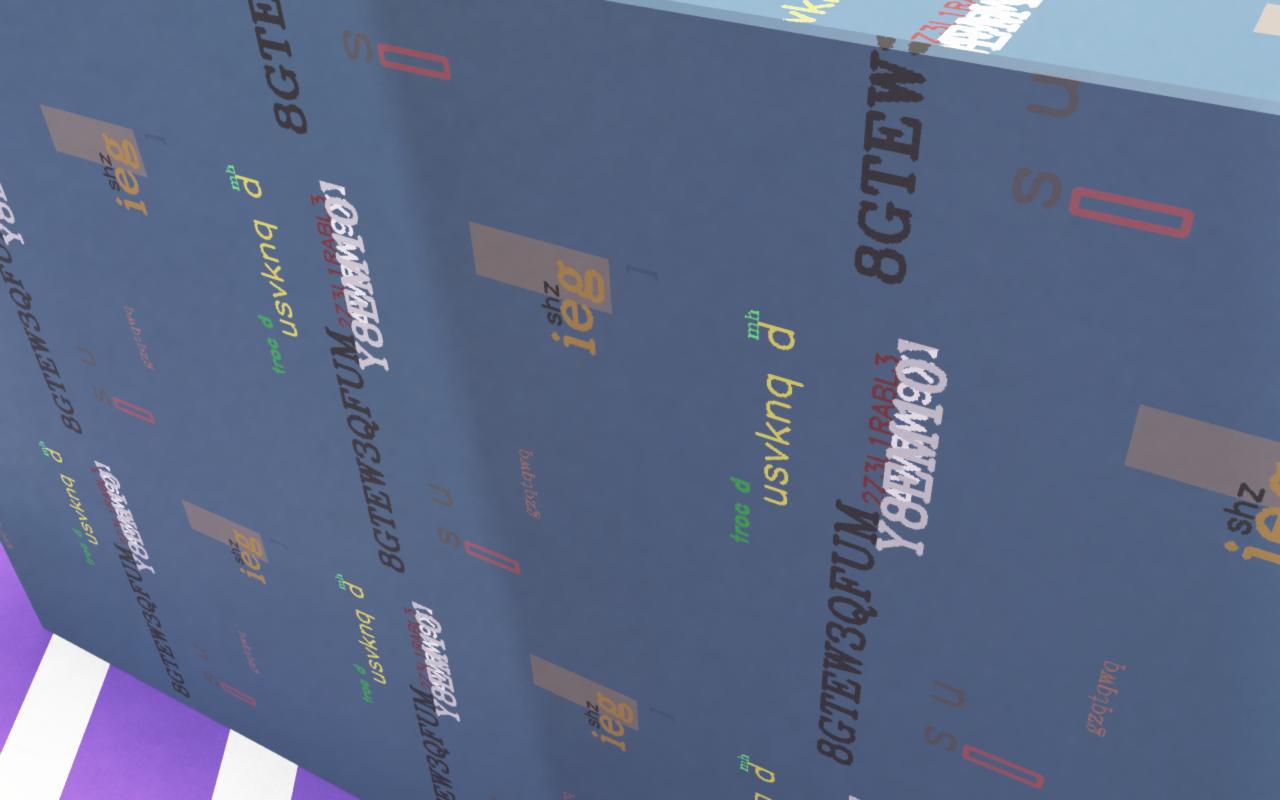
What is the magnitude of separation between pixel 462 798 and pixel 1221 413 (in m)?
0.184

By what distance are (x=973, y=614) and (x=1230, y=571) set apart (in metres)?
0.032

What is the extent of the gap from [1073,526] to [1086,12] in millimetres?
55

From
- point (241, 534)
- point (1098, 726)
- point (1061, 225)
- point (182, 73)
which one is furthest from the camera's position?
point (241, 534)

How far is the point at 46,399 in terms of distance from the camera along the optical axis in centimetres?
25.2

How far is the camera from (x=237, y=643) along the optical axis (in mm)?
271

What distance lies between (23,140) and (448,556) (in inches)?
3.85

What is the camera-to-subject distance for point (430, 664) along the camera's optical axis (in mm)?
231

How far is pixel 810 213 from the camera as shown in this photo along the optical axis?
0.132 meters

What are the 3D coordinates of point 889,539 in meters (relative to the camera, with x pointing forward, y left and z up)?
(0.153, -0.031, -0.017)

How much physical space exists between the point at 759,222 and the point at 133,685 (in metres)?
0.246

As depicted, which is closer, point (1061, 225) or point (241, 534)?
point (1061, 225)

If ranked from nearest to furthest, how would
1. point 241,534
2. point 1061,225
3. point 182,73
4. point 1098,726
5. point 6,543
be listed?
point 1061,225
point 1098,726
point 182,73
point 241,534
point 6,543

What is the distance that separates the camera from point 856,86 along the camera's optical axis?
0.121 m

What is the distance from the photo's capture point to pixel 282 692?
273mm

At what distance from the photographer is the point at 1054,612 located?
146 mm

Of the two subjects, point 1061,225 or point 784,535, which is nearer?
point 1061,225

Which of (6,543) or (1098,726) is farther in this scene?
(6,543)

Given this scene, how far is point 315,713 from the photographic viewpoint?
0.271 metres

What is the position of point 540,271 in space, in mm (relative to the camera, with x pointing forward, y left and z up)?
(158, 13, 16)

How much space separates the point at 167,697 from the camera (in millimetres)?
311

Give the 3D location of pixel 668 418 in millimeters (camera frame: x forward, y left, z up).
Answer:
(161, -4, -2)

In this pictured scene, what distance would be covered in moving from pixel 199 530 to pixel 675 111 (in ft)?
0.523
